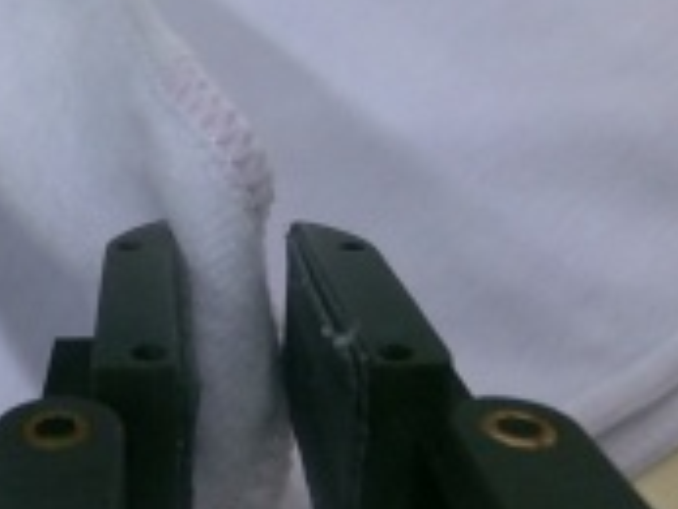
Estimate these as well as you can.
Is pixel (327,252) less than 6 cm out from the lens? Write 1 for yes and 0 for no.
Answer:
0
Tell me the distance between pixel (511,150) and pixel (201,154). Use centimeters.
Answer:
roughly 10.8 cm
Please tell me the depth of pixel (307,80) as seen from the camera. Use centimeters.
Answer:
22.6 cm or so.
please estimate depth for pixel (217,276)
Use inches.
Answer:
Maybe 4.0 in.
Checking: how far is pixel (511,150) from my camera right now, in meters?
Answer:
Its depth is about 0.206 m.
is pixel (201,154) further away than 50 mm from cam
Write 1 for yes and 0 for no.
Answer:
1
